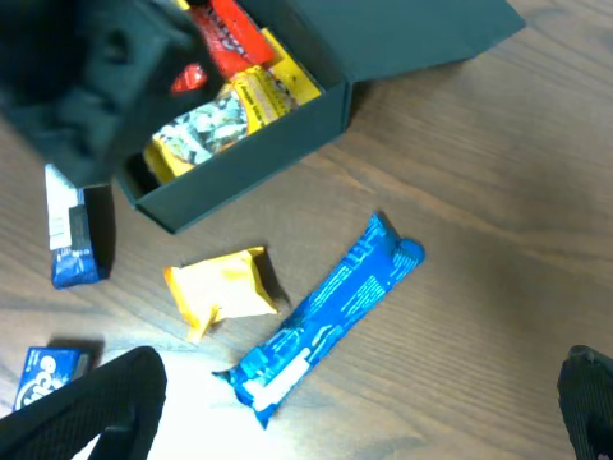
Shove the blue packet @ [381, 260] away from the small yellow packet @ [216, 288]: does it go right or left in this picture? Right
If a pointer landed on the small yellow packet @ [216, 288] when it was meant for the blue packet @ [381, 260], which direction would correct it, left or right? Right
